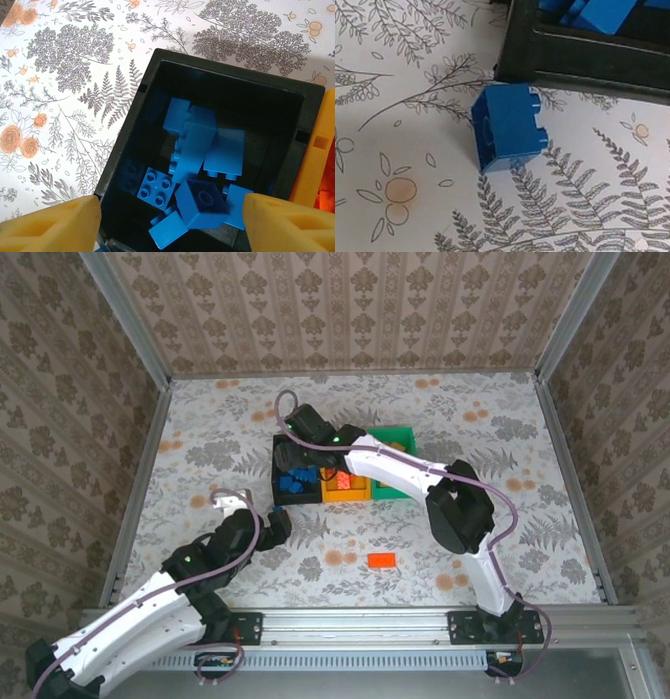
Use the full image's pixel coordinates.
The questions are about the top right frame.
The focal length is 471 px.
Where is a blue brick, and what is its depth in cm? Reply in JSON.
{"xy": [508, 127], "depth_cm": 19.3}
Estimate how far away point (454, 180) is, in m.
0.209
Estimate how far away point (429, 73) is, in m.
0.222
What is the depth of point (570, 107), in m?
0.240
